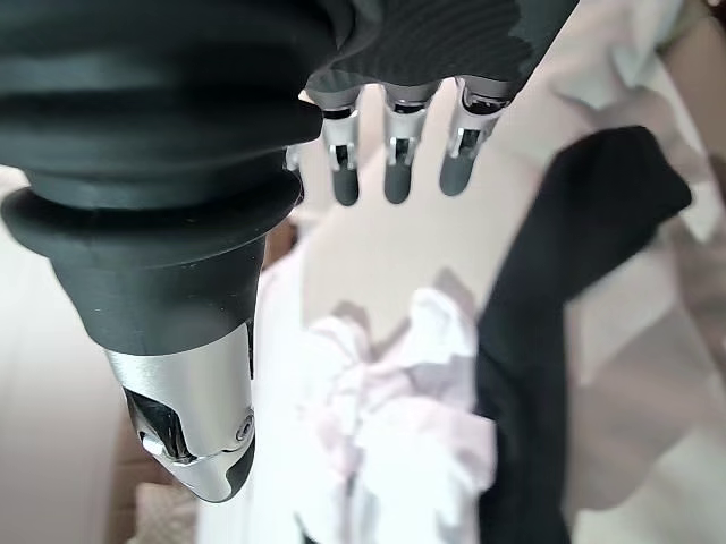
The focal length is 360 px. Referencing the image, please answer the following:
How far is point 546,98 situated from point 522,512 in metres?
0.432

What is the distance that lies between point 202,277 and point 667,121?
0.536 m

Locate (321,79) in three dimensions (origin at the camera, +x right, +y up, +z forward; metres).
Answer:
(-0.008, 0.059, 0.100)

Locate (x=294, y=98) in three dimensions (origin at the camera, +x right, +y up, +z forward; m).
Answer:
(-0.009, 0.034, 0.062)

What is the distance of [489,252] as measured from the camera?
362 millimetres

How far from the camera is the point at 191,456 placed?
0.271 feet

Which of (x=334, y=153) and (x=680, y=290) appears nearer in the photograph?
(x=334, y=153)

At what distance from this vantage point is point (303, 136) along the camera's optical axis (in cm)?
6.5

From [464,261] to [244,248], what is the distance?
1.111 feet

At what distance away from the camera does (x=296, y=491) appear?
17.83 inches

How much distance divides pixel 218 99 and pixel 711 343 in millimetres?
450

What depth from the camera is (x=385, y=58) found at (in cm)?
8.7

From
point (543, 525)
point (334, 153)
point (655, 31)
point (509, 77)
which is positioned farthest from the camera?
point (655, 31)

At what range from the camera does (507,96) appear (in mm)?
119

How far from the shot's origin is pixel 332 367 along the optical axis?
0.475 m

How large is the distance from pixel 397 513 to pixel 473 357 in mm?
174

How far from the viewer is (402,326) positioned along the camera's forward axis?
403 mm

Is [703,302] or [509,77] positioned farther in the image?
[703,302]

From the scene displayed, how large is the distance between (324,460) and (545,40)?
453mm

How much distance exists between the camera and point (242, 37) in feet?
0.161

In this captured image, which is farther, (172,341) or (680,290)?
(680,290)

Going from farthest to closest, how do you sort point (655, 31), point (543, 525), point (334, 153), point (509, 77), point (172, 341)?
1. point (655, 31)
2. point (543, 525)
3. point (334, 153)
4. point (509, 77)
5. point (172, 341)

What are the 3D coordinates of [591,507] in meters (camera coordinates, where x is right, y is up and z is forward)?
(0.188, -0.168, 0.275)
